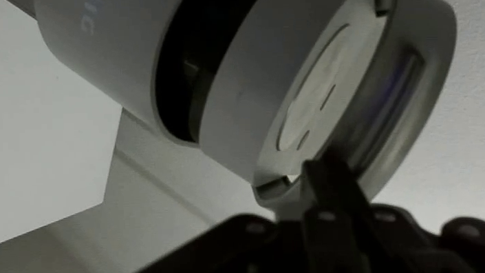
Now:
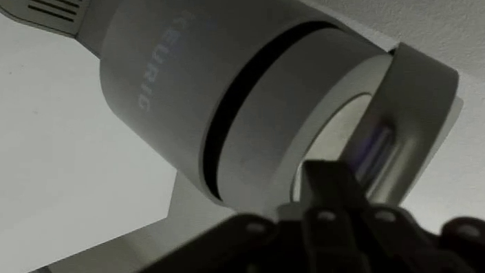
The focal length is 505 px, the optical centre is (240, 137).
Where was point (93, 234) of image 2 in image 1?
[23, 219]
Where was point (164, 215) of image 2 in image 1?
[99, 200]
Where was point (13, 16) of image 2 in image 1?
out of view
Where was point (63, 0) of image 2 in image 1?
out of view
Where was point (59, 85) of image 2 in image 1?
out of view
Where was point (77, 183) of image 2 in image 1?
[5, 161]
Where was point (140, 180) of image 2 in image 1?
[75, 160]
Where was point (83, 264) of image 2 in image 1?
[11, 264]
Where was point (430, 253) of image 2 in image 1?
on the gripper
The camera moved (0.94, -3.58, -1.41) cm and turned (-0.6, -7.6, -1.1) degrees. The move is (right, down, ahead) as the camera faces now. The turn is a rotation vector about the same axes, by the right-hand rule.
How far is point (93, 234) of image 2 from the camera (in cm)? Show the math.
Match in image 1: (23, 219)
Lens distortion: small
Without the rotation = (23, 219) rotated by (0.6, 7.6, 1.1) degrees = (97, 207)
Shift in y = 207 - 234 = -27 px
Pixels from centre = 207 - 137 = 70 px
Depth = (focal length × move down - pixels from centre × move ahead) / shift = (505 × (-3.58) - 70 × (-1.41)) / (-27) = (-1807.9 - (-98.7)) / (-27) = -1709.2 / (-27) = 63.3 cm
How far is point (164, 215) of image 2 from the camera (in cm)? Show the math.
Match in image 1: (99, 200)
Lens distortion: small
Without the rotation = (99, 200) rotated by (0.6, 7.6, 1.1) degrees = (168, 191)
Shift in y = 191 - 215 = -24 px
Pixels from centre = 191 - 137 = 54 px
Depth = (focal length × move down - pixels from centre × move ahead) / shift = (505 × (-3.58) - 54 × (-1.41)) / (-24) = (-1807.9 - (-76.14)) / (-24) = -1731.76 / (-24) = 72.2 cm
